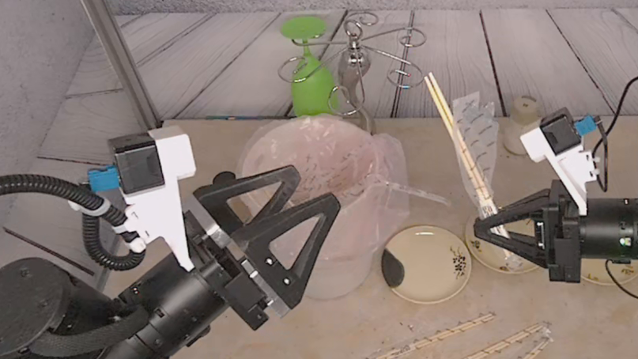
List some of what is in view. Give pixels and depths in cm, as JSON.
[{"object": "chrome cup holder stand", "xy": [356, 48], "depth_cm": 92.6}]
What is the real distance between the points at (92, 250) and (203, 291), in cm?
7.6
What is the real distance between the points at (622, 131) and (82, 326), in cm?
108.9
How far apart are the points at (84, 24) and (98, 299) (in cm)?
84.1
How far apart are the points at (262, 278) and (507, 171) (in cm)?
83.6
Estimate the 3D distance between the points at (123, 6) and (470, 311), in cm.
80.7
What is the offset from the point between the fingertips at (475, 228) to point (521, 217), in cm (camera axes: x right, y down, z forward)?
3.9, -1.4, -3.3
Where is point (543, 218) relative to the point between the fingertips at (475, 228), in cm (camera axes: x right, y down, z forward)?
5.6, -1.4, -4.7
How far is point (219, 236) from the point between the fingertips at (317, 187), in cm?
8.3
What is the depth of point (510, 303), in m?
0.968
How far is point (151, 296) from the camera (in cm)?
40.1
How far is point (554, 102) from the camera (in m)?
1.256
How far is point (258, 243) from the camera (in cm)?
38.5
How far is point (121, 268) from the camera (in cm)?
40.2
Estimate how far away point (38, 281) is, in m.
0.335
